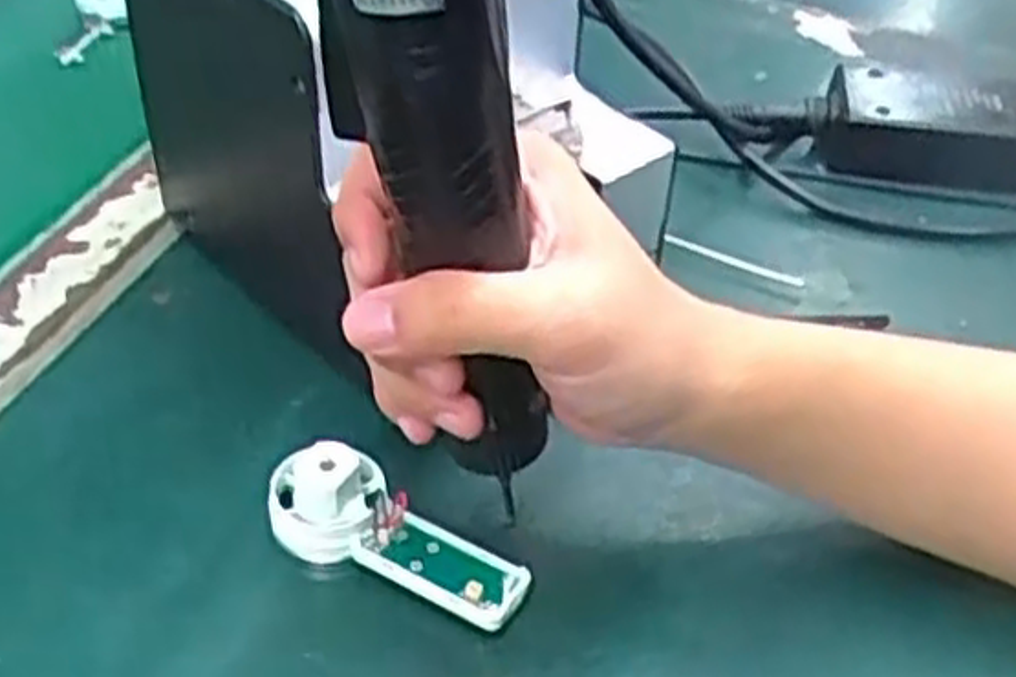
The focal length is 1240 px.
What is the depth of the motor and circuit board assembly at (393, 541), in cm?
41.0
